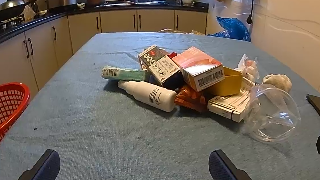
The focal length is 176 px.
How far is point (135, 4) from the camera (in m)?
1.55
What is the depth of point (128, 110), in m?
0.25
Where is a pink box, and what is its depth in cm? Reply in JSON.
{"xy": [198, 70], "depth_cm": 21.6}
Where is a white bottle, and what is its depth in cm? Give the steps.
Location: (150, 95)
Endpoints: (143, 103), (150, 83)
Span in the image = √((150 - 143)² + (103 - 83)²) = 21 px
True span ≈ 2.9 cm
Depth = focal length × true span / span in the image = 176 × 2.9 / 21 = 24.3 cm
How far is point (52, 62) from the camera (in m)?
1.40
